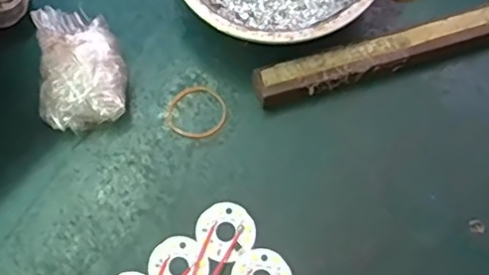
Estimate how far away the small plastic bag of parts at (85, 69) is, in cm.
33.4
